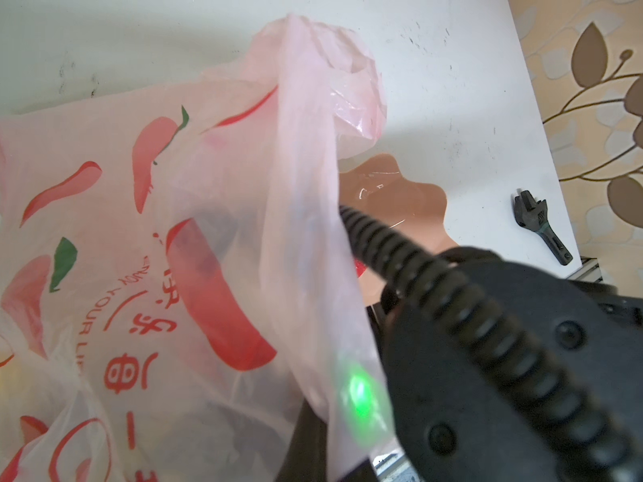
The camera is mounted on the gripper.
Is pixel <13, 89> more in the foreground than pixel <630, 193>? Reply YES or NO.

YES.

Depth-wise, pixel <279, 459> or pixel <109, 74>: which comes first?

Pixel <279, 459>.

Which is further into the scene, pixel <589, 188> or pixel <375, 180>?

Pixel <589, 188>.

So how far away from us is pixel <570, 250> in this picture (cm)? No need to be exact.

57 centimeters.

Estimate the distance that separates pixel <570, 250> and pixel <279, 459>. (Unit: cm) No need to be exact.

73 centimeters.

